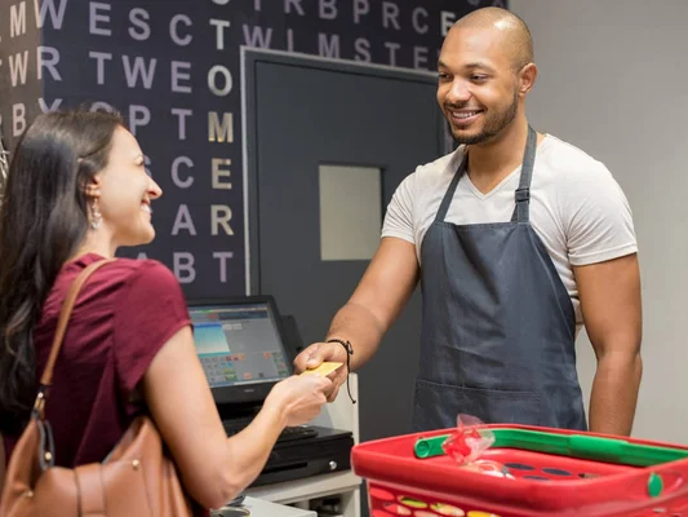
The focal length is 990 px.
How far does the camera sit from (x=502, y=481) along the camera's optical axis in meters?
1.11

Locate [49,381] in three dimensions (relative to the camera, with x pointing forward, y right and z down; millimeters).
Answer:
(1358, -406, 170)

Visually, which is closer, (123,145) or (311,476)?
(123,145)

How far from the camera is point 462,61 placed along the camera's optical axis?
2.25 metres

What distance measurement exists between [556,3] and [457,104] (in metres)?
2.28

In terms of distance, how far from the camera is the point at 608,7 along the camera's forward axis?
4.07 m

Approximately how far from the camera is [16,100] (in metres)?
3.23

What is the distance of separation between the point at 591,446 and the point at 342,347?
2.76ft

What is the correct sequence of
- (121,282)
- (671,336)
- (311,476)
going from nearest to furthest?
(121,282)
(311,476)
(671,336)

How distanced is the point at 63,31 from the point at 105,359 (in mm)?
2109

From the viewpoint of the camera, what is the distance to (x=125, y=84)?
10.9 feet

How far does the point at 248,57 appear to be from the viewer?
12.0 ft

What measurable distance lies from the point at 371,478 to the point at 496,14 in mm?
1362

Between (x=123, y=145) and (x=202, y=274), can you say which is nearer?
(x=123, y=145)

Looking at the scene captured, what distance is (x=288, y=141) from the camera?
380 cm

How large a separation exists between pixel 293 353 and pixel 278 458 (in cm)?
48

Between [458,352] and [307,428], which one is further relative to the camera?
[307,428]

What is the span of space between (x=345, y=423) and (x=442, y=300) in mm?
1141

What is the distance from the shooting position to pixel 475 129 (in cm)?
224

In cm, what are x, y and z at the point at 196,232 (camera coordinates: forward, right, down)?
(351, -52, -9)

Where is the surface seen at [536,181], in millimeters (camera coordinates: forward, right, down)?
(2235, 434, -173)

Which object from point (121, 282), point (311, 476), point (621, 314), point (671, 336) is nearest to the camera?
point (121, 282)

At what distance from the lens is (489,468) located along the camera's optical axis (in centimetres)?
135
